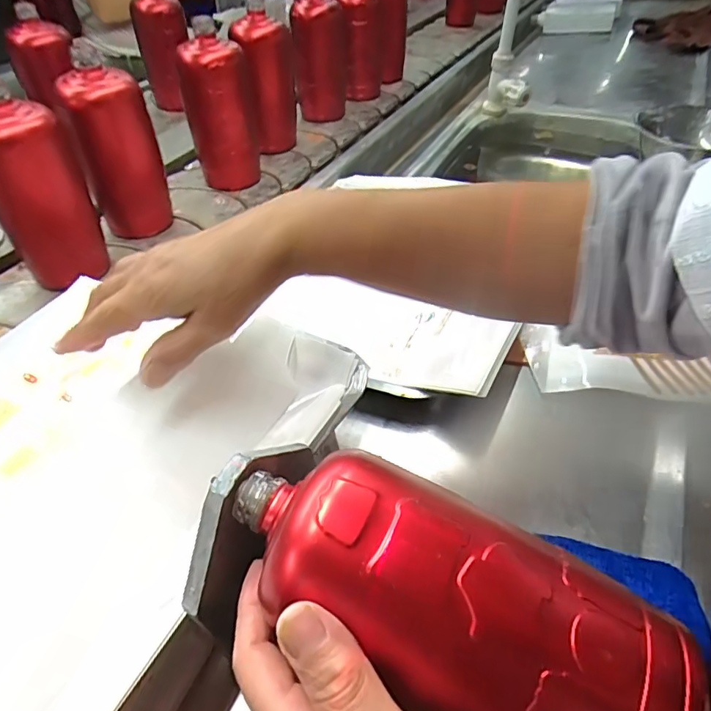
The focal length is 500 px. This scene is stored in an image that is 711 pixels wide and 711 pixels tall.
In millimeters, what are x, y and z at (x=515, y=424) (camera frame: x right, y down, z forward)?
(129, 56, 403)

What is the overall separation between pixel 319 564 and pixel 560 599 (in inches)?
3.59

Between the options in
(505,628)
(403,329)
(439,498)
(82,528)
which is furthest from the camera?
(403,329)

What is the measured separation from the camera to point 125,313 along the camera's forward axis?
0.934 feet

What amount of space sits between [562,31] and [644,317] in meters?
1.57

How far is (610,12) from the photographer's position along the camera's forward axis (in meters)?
1.43

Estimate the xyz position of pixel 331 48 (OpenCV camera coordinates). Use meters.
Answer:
(-0.040, -0.522, 0.853)

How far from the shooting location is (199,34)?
0.61 metres

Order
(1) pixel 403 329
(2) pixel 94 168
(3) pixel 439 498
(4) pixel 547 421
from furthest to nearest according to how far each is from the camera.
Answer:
(2) pixel 94 168 → (1) pixel 403 329 → (4) pixel 547 421 → (3) pixel 439 498

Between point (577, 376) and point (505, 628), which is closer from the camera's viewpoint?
point (505, 628)

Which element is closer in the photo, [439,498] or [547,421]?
[439,498]

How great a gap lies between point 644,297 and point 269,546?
0.22 m

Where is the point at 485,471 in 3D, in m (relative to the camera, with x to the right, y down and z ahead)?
(0.100, 0.089, 0.386)

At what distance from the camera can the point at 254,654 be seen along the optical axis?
0.20 metres

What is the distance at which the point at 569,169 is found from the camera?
2.766 feet

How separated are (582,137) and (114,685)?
1025mm

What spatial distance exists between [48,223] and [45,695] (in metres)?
0.43

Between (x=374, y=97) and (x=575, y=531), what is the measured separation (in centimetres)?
89.1

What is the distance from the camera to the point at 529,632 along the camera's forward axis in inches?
7.31

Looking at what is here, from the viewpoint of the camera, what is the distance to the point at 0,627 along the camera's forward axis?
256 mm

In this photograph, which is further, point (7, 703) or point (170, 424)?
point (170, 424)

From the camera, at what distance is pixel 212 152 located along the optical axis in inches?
26.14

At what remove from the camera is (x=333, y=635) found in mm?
177
